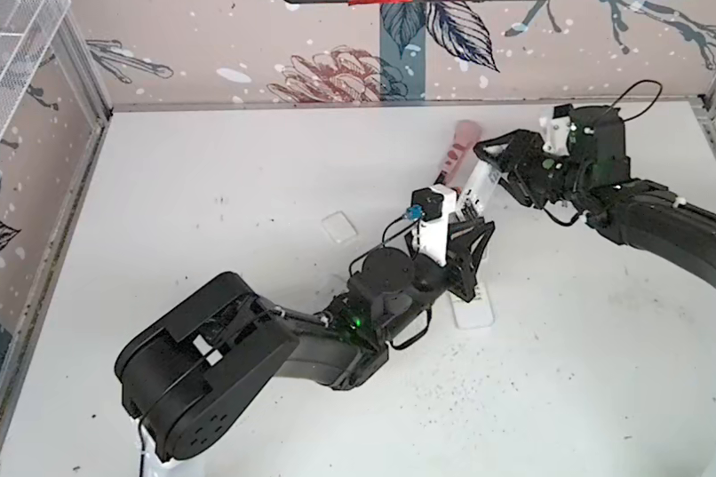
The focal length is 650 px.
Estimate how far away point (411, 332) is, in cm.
93.5
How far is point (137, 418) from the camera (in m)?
0.532
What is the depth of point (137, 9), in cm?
112.1
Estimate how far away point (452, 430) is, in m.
0.856
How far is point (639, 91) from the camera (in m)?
0.739
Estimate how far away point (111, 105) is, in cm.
126.9
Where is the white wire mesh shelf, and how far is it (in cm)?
(5, 26), 91.3 cm
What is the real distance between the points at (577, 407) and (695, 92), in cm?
70.7
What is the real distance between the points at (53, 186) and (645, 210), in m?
0.973
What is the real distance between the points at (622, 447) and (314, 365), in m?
0.469
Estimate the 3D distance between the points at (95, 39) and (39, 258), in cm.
39.5
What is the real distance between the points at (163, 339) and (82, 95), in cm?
83.4
